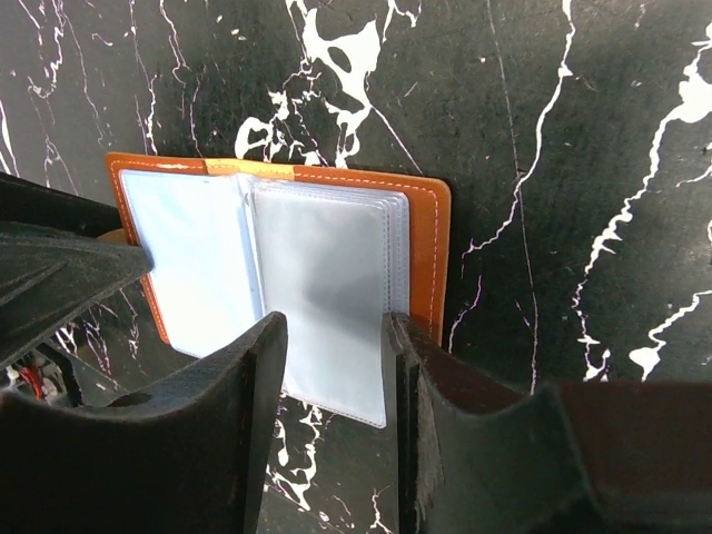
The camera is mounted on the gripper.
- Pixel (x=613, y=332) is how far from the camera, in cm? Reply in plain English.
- Relative to the camera, pixel (x=613, y=332) sits at a depth of 12.5 cm.
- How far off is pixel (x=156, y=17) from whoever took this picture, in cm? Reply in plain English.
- Pixel (x=156, y=17) has a depth from the camera of 16.4 cm.
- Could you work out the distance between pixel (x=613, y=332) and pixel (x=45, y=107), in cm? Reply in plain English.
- The Euclidean distance from pixel (x=613, y=332) to pixel (x=45, y=107) measures 27.6 cm.
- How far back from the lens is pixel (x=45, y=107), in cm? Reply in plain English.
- From the lens, pixel (x=45, y=107) is about 22.5 cm away.
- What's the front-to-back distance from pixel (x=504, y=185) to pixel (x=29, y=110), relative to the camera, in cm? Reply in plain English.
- The depth gap between pixel (x=504, y=185) and the farther pixel (x=29, y=110) is 10.8 cm.
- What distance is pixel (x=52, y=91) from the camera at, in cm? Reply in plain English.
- The picture puts pixel (x=52, y=91) at a depth of 21.5 cm.
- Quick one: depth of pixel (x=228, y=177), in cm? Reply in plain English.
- The range from the camera to pixel (x=228, y=177) is 16.4 cm.
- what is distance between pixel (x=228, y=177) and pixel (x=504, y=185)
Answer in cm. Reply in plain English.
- The actual distance between pixel (x=228, y=177) and pixel (x=504, y=185) is close to 9.9 cm.
